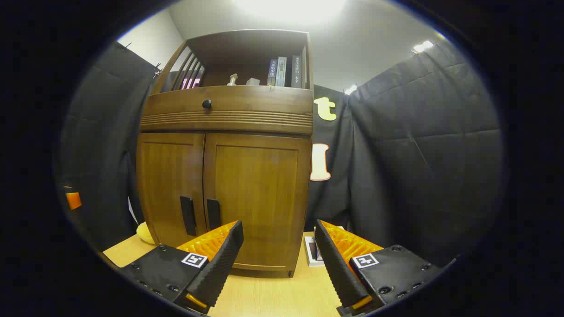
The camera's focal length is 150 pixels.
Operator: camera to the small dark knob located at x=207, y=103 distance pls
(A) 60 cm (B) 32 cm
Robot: B
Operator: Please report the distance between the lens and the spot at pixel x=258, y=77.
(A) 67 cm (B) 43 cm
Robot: A
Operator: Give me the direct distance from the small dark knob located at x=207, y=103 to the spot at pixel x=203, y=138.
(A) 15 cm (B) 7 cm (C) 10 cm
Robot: C
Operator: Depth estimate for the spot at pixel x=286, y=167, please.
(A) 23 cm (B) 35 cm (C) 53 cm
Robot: B
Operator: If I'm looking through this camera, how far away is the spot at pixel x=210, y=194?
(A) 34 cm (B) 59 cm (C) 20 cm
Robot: A
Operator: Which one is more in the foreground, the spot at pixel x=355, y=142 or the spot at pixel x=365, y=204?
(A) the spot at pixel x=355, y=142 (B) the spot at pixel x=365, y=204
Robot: B
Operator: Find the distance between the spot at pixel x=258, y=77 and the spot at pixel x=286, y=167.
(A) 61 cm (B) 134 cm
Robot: A
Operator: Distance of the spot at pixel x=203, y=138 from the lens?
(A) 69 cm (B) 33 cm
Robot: B
